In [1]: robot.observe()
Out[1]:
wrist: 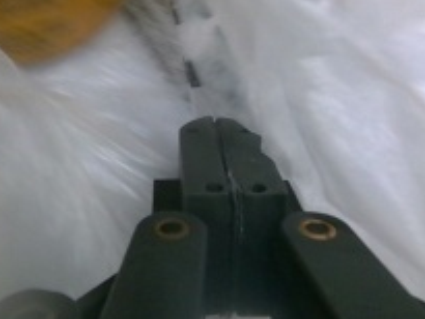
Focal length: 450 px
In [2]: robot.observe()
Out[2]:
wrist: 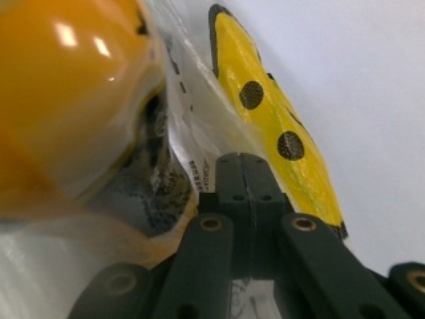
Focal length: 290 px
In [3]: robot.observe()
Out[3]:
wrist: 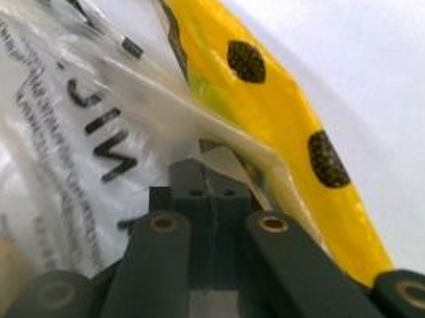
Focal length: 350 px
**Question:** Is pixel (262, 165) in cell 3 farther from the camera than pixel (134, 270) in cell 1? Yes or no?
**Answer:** Yes

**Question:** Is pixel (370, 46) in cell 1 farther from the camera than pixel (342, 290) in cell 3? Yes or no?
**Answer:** Yes

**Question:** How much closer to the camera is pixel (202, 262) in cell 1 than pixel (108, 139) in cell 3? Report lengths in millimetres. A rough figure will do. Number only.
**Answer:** 39

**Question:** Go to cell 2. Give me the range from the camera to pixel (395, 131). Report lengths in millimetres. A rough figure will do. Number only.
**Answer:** 185

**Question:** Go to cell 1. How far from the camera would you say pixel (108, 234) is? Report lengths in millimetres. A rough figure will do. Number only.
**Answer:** 93

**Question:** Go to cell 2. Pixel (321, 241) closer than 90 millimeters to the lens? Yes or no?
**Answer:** Yes

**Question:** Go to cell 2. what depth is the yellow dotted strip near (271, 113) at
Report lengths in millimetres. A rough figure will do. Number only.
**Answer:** 127

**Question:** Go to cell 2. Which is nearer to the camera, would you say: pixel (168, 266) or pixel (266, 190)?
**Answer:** pixel (168, 266)

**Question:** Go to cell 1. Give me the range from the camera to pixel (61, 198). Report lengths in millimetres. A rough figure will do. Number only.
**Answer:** 93

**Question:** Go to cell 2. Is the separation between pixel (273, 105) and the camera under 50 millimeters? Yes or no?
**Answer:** No

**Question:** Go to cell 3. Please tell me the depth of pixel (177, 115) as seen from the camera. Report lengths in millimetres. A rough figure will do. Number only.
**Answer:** 102

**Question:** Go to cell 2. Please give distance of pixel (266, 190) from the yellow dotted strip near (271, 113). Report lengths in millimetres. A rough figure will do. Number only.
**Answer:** 53

